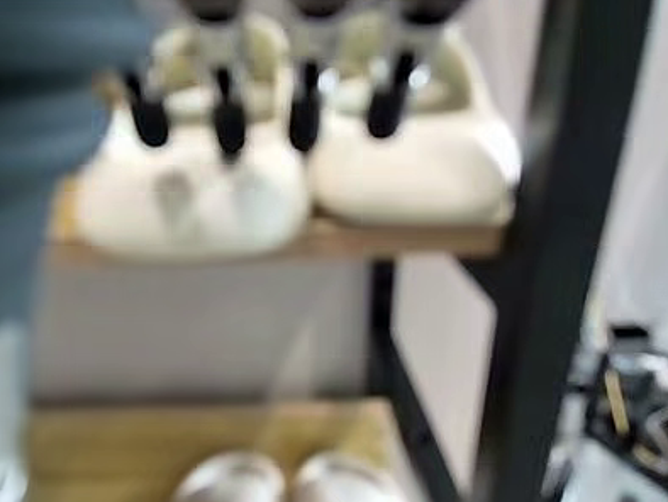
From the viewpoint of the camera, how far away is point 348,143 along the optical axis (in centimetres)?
23.1

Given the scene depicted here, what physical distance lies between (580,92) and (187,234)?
15.8 centimetres

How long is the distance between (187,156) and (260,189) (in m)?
0.036

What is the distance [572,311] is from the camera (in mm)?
227

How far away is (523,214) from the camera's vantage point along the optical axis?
0.719ft

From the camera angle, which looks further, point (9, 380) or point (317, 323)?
point (317, 323)

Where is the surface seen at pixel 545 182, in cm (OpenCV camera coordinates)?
(8.1, -2.7, 20.4)

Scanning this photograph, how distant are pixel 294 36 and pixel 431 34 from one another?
0.046 meters

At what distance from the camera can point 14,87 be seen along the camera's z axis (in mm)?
63

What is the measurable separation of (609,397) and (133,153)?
86.9cm

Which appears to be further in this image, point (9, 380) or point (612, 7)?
point (612, 7)

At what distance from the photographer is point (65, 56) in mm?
65

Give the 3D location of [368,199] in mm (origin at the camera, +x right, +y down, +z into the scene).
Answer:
(15, -22, 221)

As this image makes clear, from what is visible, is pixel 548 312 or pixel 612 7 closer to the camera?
pixel 612 7

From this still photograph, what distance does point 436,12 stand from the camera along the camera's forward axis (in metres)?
0.134

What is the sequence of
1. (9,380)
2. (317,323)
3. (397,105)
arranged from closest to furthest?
1. (9,380)
2. (397,105)
3. (317,323)

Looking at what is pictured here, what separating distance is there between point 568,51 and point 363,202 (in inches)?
3.68

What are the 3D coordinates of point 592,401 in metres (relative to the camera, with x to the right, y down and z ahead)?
(0.398, 0.231, 0.838)

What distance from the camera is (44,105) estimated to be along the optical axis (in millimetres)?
68

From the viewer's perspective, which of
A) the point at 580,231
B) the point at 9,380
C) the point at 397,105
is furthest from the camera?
the point at 580,231

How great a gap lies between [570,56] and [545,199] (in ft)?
0.173

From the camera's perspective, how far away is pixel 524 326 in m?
0.228

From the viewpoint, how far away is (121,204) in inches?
7.91
